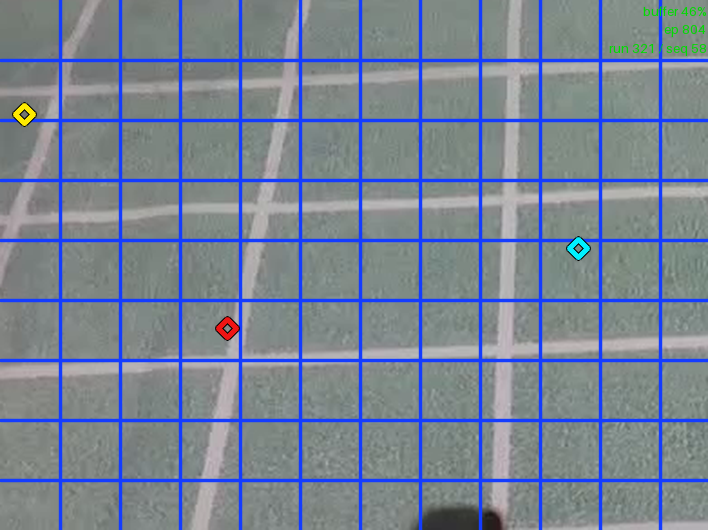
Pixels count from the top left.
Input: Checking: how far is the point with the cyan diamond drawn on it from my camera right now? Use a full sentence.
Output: The depth of the point with the cyan diamond drawn on it is 31.0 centimeters.
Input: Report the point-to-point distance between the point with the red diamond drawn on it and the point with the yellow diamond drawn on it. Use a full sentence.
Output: A string stretched from the point with the red diamond drawn on it to the point with the yellow diamond drawn on it would measure 8.3 centimeters.
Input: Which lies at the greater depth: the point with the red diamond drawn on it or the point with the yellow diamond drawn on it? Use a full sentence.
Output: Given the point with the red diamond drawn on it and the point with the yellow diamond drawn on it, the farther one from the lens is the point with the yellow diamond drawn on it.
